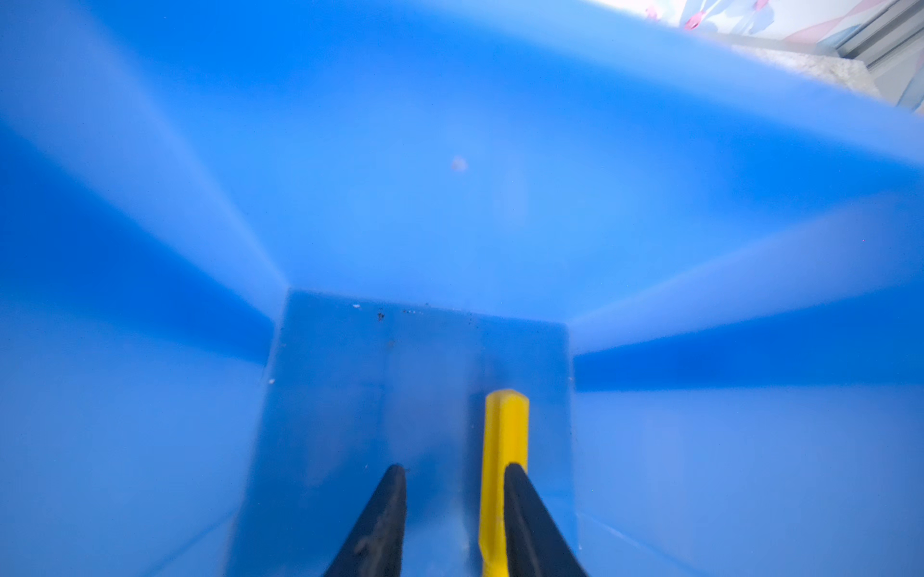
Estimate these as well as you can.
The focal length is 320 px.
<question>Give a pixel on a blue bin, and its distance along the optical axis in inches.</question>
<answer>(450, 149), 2.2 in</answer>
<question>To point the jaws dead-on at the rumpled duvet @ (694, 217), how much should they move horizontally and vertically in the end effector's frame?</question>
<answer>Can't see any rumpled duvet.</answer>
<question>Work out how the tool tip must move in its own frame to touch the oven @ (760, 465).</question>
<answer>Not in the image.</answer>
